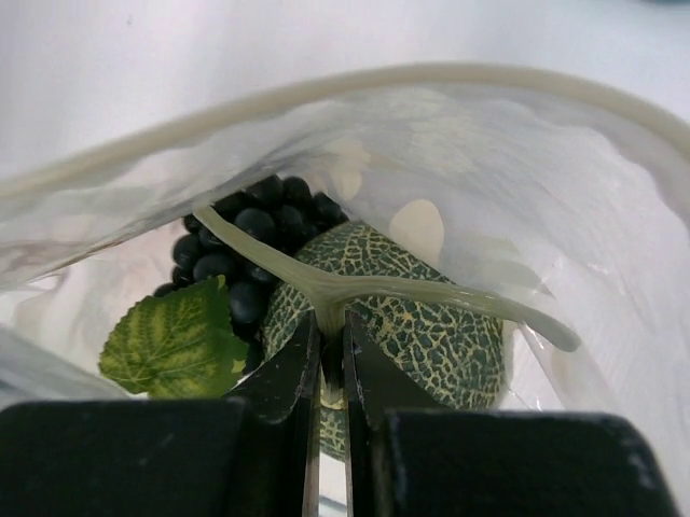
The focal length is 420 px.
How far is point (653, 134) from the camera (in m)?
0.26
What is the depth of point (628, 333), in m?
0.26
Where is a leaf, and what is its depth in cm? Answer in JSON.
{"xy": [174, 347], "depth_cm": 15.9}
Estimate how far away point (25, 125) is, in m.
0.31
